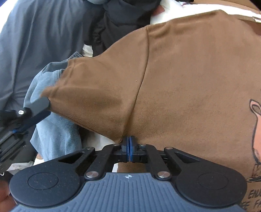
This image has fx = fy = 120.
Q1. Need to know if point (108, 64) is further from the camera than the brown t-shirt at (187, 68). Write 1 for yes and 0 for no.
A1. 1

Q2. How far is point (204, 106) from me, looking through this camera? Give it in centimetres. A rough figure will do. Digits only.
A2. 12

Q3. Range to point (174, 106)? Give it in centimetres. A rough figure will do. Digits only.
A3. 14

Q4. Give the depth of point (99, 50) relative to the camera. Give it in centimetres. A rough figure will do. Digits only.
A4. 29

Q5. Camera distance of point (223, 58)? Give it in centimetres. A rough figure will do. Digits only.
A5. 12

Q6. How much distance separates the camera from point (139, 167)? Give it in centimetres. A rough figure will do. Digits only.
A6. 12

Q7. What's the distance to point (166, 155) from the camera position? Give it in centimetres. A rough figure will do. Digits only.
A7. 8

